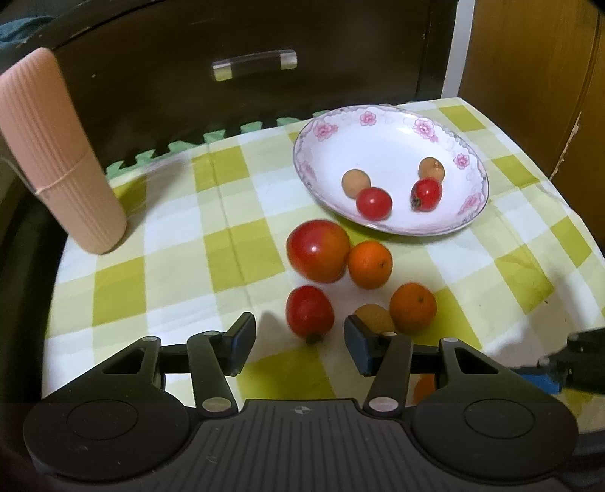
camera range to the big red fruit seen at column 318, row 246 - 0.180 m
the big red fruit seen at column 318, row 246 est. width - 0.042 m
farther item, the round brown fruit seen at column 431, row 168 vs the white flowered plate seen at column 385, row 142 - The white flowered plate
